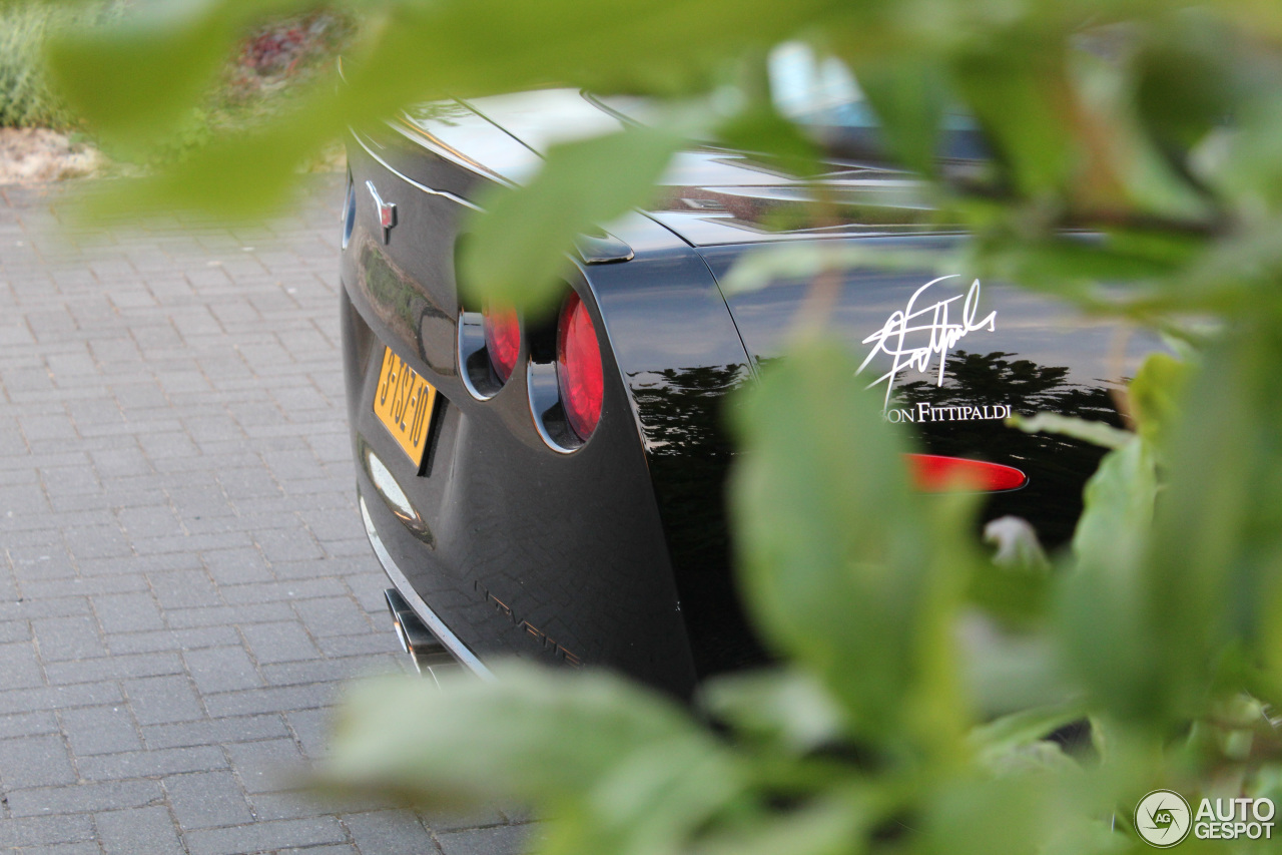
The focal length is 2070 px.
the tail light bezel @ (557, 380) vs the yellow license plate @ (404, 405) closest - the tail light bezel
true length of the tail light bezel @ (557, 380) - 0.18 metres
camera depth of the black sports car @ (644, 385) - 2.20 metres
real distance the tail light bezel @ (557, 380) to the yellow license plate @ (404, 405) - 0.42 metres
